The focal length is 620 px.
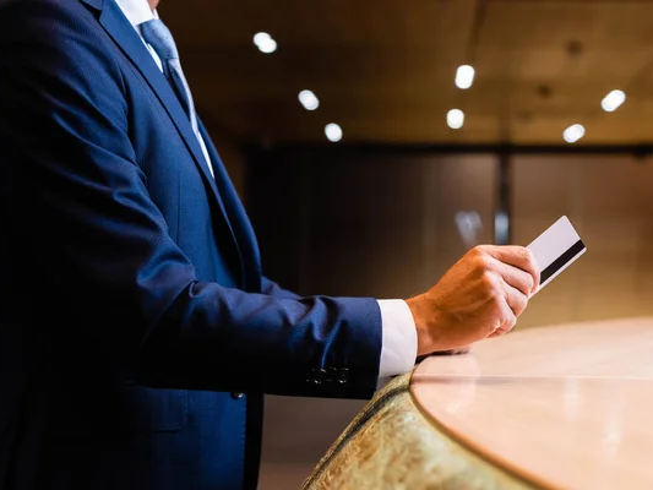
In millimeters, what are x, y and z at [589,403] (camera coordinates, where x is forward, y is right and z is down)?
(569, 245, 147)

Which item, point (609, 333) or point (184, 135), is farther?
point (609, 333)

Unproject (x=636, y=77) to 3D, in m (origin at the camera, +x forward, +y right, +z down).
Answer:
(4.77, 2.42, -1.30)

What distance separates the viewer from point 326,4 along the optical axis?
3886 millimetres

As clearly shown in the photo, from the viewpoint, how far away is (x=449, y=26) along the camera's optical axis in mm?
4111

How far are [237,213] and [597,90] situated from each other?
15.5 ft

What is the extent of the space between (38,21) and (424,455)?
0.60 metres

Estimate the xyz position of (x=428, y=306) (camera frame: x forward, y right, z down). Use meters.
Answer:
(0.71, 0.12, 0.07)

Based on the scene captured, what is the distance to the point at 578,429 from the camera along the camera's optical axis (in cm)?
48

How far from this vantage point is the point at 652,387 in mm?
645

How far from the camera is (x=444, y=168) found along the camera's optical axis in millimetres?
5015

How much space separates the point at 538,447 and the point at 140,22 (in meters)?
0.78

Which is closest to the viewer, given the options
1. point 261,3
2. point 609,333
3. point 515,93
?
point 609,333

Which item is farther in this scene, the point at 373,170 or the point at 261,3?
the point at 373,170

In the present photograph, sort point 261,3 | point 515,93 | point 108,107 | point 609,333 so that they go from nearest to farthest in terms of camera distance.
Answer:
point 108,107 → point 609,333 → point 261,3 → point 515,93

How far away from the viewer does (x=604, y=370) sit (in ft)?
2.46

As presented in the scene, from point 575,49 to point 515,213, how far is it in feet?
4.43

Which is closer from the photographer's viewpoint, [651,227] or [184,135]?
[184,135]

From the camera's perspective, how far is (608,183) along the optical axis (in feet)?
17.5

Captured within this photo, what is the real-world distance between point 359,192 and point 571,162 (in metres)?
1.86

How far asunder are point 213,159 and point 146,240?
0.37 m

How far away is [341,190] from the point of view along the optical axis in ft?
16.6

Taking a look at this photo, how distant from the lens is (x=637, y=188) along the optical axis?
5345 mm
